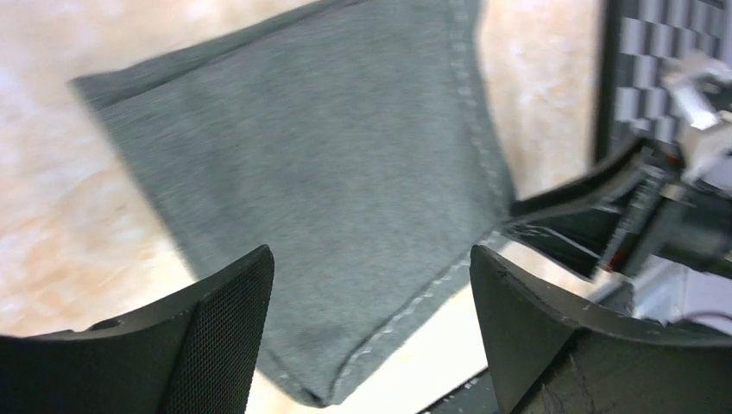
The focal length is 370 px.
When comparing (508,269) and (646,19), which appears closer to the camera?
(508,269)

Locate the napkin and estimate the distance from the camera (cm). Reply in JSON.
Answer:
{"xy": [328, 156], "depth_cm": 24.6}

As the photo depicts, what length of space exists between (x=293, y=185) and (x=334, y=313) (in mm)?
100

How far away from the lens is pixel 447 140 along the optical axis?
0.304 m

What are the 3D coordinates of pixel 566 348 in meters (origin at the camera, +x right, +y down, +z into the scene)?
(0.039, 0.029, 0.075)

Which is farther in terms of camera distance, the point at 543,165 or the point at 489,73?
the point at 543,165

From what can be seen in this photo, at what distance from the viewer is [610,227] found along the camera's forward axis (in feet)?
0.882

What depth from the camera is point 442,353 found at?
349 mm

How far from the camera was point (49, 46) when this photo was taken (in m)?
0.169

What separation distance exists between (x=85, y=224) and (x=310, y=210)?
121 mm

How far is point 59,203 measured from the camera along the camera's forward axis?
18.0 centimetres

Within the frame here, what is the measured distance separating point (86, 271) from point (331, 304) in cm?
14.7

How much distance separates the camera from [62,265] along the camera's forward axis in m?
0.184

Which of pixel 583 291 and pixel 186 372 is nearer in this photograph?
pixel 186 372

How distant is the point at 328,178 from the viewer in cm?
24.9

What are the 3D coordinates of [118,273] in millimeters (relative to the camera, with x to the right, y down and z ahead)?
(-136, 36, 198)

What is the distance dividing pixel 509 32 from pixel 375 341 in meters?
0.289

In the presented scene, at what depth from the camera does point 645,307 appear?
1.904 ft
